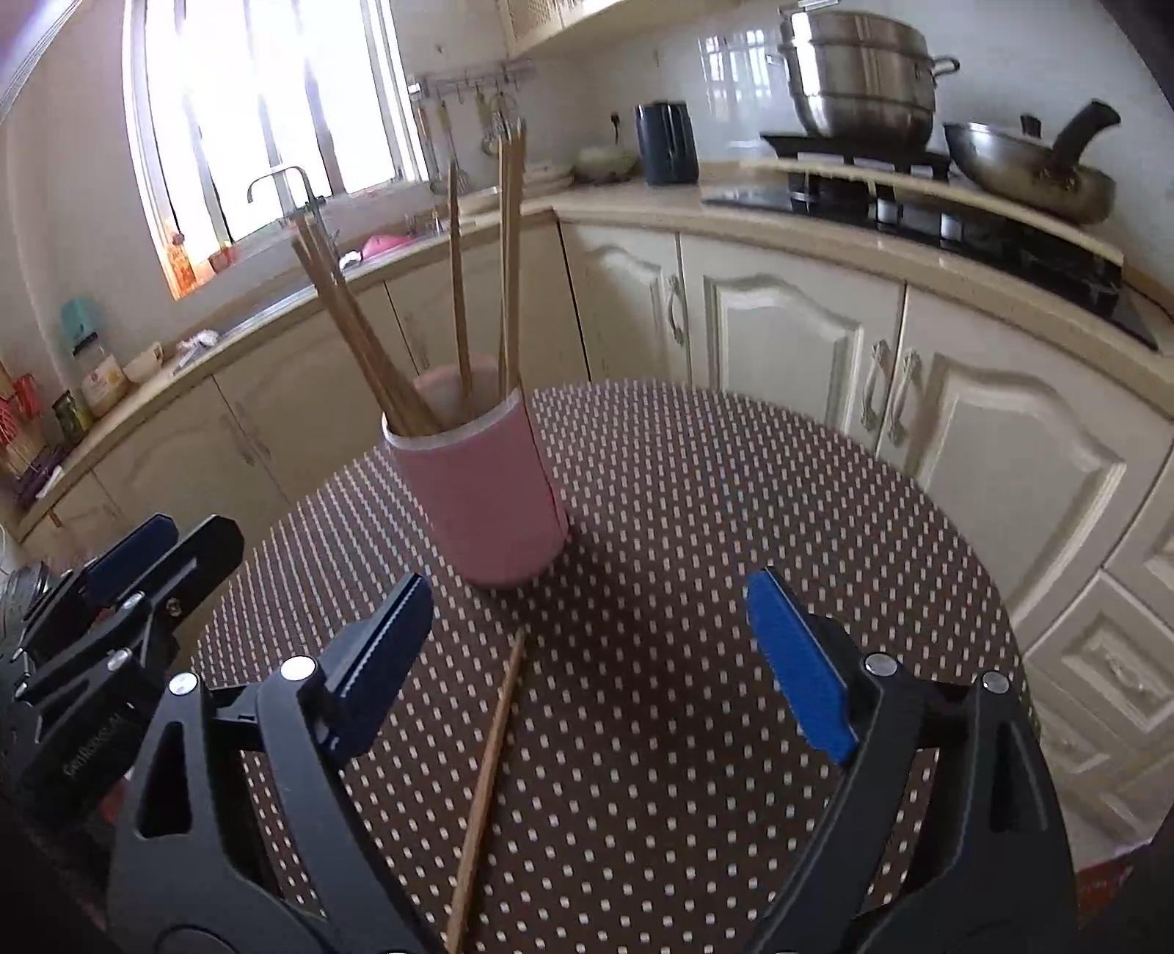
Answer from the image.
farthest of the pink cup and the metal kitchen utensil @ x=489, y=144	metal kitchen utensil
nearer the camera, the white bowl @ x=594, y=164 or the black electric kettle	black electric kettle
